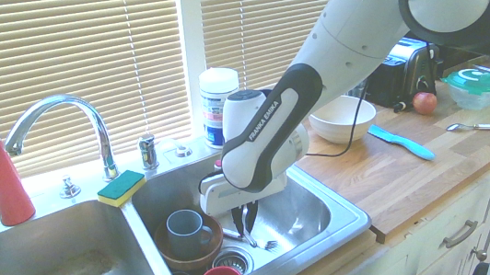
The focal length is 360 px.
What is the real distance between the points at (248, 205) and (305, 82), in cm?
40.9
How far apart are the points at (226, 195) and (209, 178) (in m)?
0.053
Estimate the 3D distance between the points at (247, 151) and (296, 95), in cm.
13.0
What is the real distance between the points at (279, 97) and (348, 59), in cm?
10.9
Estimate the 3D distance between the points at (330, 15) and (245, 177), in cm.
28.2
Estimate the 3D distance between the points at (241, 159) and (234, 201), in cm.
22.5
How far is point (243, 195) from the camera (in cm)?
78.2
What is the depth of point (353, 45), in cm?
47.5
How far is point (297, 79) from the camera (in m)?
0.508
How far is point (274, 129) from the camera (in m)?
0.546
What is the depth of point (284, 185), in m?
0.826
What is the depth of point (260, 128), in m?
0.559
